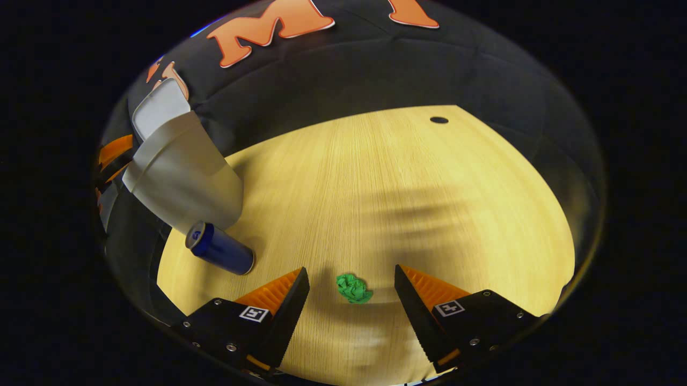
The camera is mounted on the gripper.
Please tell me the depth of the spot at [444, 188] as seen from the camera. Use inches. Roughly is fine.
About 9 in

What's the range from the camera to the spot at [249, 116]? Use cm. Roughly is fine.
About 49 cm

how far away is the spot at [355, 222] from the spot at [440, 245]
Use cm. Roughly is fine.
About 12 cm

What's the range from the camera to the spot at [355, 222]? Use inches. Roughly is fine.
About 10 in

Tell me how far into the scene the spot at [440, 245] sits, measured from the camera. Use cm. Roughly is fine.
About 18 cm

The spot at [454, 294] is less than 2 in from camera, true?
No

